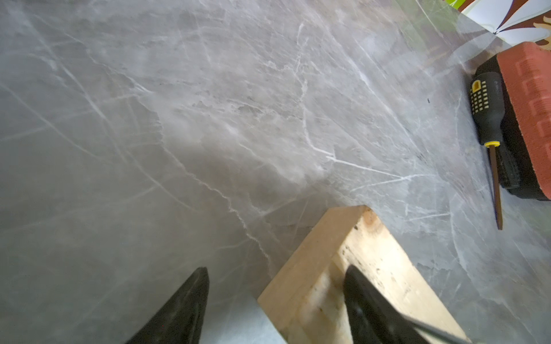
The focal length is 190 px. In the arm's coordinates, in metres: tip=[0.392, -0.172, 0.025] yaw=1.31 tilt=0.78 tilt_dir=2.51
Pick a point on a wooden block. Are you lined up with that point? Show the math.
Wooden block: pixel (301, 300)
Going straight down, the gripper lands at: (258, 266)
Error right in the image ≈ 0.010 m
Error up in the image ≈ -0.008 m
Image right, in the arm's axes = (cos(yaw), sin(yaw)) = (cos(1.31), sin(1.31)) = (0.258, 0.966)
Image up, in the arm's axes = (-sin(yaw), cos(yaw)) = (-0.966, 0.258)
Move = error right * image right + error up * image up = 0.010 * (0.258, 0.966) + (-0.008) * (-0.966, 0.258) = (0.010, 0.008) m
Target = tip + move = (0.392, -0.172) + (0.010, 0.008) = (0.402, -0.164) m
Distance to move = sqrt(0.010^2 + 0.008^2) = 0.013 m
Lined up (within 0.02 m)? 0.013 < 0.02, so yes
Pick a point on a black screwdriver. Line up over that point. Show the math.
Black screwdriver: pixel (486, 92)
Going straight down, the gripper lands at: (258, 266)
Error right in the image ≈ 0.301 m
Error up in the image ≈ 0.178 m
Image right, in the arm's axes = (cos(yaw), sin(yaw)) = (cos(1.31), sin(1.31)) = (0.258, 0.966)
Image up, in the arm's axes = (-sin(yaw), cos(yaw)) = (-0.966, 0.258)
Move = error right * image right + error up * image up = 0.301 * (0.258, 0.966) + 0.178 * (-0.966, 0.258) = (-0.094, 0.337) m
Target = tip + move = (0.392, -0.172) + (-0.094, 0.337) = (0.298, 0.165) m
Distance to move = sqrt((-0.094)^2 + 0.337^2) = 0.350 m
Lined up before the move (within 0.02 m)? 0.350 >= 0.02, so no
